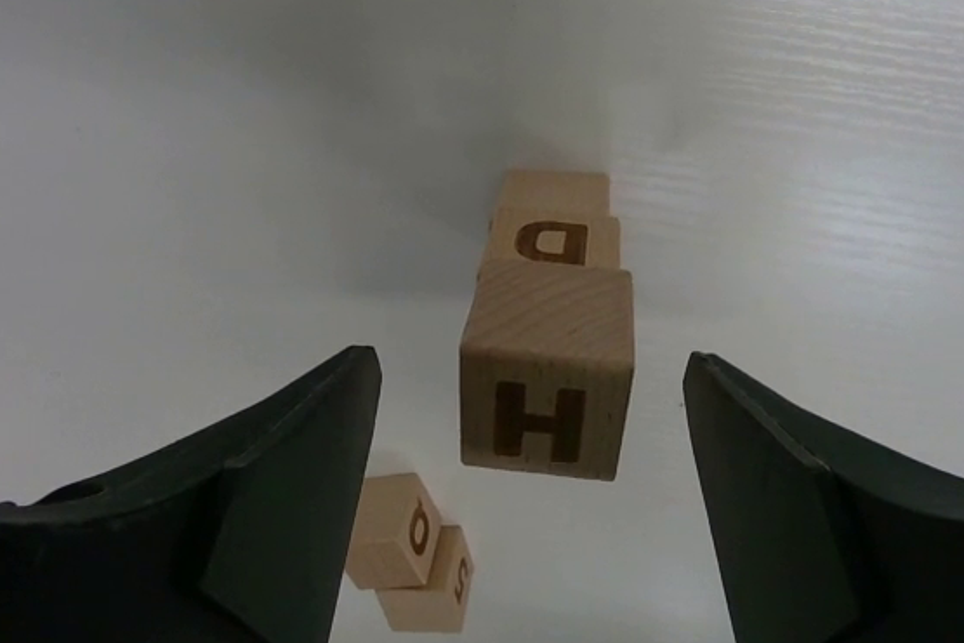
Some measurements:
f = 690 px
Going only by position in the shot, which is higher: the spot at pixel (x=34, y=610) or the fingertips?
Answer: the fingertips
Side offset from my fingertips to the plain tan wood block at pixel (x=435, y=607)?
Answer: 3.8 centimetres left
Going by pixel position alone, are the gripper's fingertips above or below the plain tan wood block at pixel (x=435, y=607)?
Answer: above
